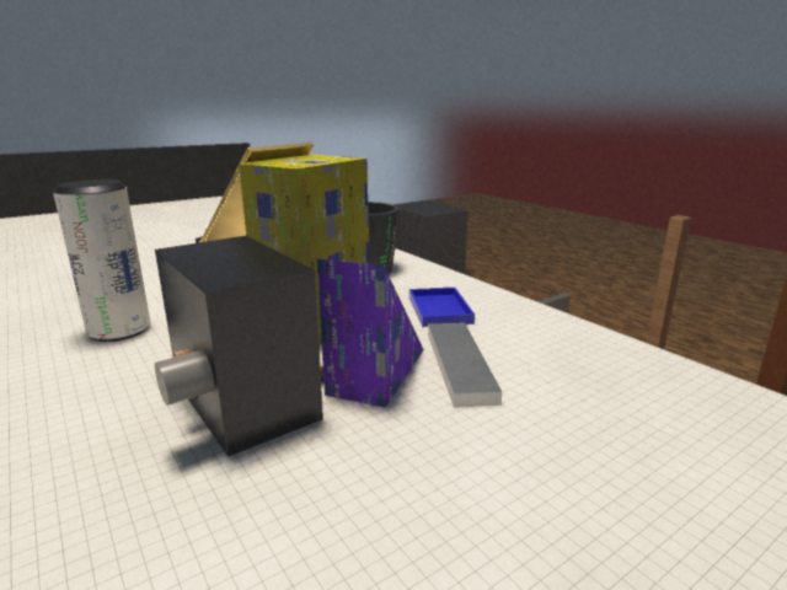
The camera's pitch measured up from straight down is 69°.
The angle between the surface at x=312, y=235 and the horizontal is 90°.
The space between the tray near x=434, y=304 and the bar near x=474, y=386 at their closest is 1.7 centimeters.
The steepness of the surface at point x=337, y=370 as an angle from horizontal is 90°.
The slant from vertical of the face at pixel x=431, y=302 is 90°.
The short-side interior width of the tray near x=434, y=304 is 4.6 centimeters.
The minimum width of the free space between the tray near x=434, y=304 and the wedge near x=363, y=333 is 4.4 centimeters.
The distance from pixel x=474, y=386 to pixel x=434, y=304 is 17.8 centimeters.
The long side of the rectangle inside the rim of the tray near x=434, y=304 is 7.2 centimeters.
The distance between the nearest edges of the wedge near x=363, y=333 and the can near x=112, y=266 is 20.0 centimeters.
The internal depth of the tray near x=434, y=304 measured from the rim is 0.8 centimeters.
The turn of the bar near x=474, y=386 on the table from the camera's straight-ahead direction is 5°.
